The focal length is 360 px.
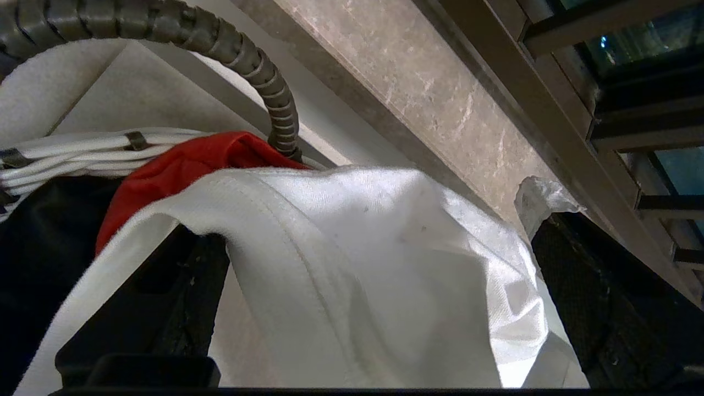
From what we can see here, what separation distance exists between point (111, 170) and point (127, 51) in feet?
1.18

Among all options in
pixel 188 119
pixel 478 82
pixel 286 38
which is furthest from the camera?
pixel 188 119

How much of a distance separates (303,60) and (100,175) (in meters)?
0.18

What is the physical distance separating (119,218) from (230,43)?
0.10 metres

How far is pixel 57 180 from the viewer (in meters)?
0.15

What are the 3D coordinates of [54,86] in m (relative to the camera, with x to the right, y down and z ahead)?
(-0.337, -0.130, 0.397)

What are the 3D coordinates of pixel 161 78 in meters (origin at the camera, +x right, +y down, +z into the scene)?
(-0.246, -0.156, 0.453)

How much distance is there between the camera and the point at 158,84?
0.45 metres

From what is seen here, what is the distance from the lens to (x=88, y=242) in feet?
0.52

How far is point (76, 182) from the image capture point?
0.15 m

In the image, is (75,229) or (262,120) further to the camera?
(262,120)

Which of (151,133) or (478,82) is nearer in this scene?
(151,133)

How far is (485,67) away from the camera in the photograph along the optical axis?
13.60 inches

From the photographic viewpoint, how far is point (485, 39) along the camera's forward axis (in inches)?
11.53

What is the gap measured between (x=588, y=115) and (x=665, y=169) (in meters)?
0.22

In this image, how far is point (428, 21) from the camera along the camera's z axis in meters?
0.31

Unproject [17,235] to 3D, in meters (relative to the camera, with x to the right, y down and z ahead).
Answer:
(-0.141, 0.014, 0.148)

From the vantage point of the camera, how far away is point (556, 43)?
0.28 m

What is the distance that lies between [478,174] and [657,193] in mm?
293

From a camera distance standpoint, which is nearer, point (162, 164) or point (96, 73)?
point (162, 164)

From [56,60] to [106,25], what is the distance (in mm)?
420

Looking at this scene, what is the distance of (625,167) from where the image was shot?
40.6 cm

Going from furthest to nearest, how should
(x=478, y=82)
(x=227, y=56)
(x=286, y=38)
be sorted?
(x=478, y=82)
(x=286, y=38)
(x=227, y=56)
